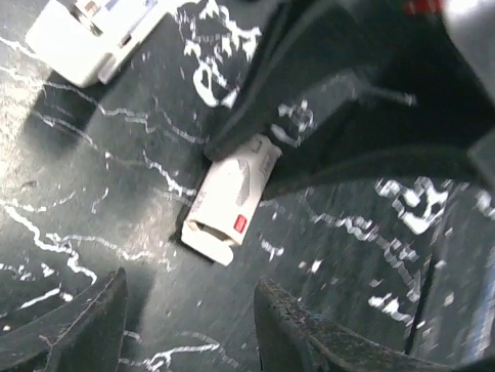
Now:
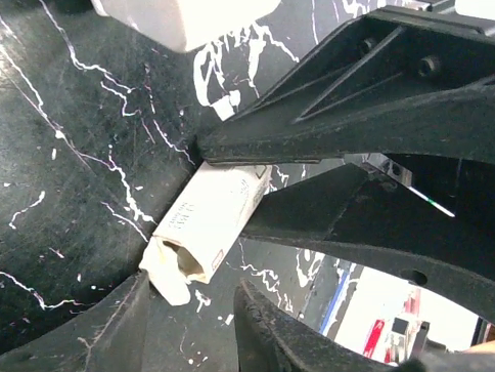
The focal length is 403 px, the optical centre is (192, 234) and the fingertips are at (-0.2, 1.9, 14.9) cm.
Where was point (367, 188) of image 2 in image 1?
[353, 115]
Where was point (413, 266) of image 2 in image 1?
[394, 160]
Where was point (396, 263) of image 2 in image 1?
[382, 164]
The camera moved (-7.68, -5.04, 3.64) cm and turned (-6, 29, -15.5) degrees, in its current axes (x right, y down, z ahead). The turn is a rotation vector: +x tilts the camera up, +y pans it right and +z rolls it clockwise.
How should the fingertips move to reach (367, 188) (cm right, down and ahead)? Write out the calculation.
Match in image 1: (353, 115)
Lens distortion: small
With the camera's turn undone = (353, 115) rotated by (6, -29, 15.5) degrees = (175, 98)
Parallax in x = 175 − 367 = -192 px
Pixels from centre = 175 − 192 = -17 px
Depth = (focal length × move right − pixels from centre × move ahead) ÷ parallax = (403 × (-7.68) − (-17) × 3.64) ÷ (-192) = (-3095.04 − (-61.88)) ÷ (-192) = -3033.16 ÷ (-192) = 15.8 cm
Right of the camera = (x − centre x) × depth ÷ focal length = (367 − 192) × 15.8 ÷ 403 = 6.9 cm
Down from the camera = (y − centre y) × depth ÷ focal length = (188 − 234) × 15.8 ÷ 403 = -1.8 cm
From the fingertips = (right, down, depth) − fingertips = (6.9, -1.8, 15.8) − (-0.2, 1.9, 14.9) = (7.1, -3.7, 0.9) cm
Between the fingers? no
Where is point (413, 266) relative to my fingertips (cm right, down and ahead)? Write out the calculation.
Match in image 1: (394, 160)
Lens distortion: small
With the camera's turn undone = (394, 160) rotated by (6, -29, 15.5) degrees = (195, 152)
Parallax in x = 195 − 413 = -218 px
Pixels from centre = 195 − 192 = 3 px
Depth = (focal length × move right − pixels from centre × move ahead) ÷ parallax = (403 × (-7.68) − 3 × 3.64) ÷ (-218) = (-3095.04 − 10.92) ÷ (-218) = -3105.96 ÷ (-218) = 14.2 cm
Right of the camera = (x − centre x) × depth ÷ focal length = (413 − 192) × 14.2 ÷ 403 = 7.8 cm
Down from the camera = (y − centre y) × depth ÷ focal length = (266 − 234) × 14.2 ÷ 403 = 1.1 cm
From the fingertips = (right, down, depth) − fingertips = (7.8, 1.1, 14.2) − (-0.2, 1.9, 14.9) = (8.0, -0.8, -0.7) cm
Between the fingers? no
